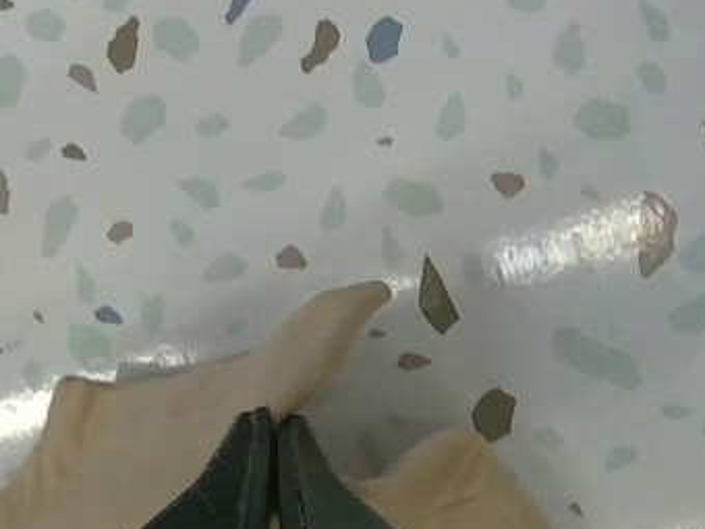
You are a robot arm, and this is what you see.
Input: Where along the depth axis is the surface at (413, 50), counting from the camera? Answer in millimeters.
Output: Roughly 292 millimeters.
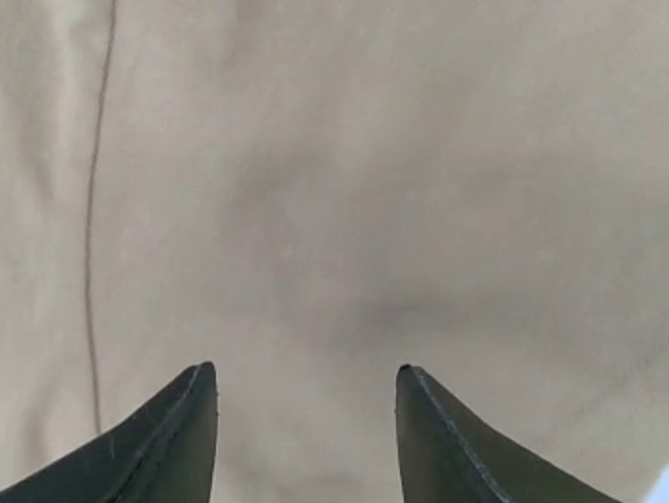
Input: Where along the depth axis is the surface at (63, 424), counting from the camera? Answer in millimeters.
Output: Roughly 216 millimeters.
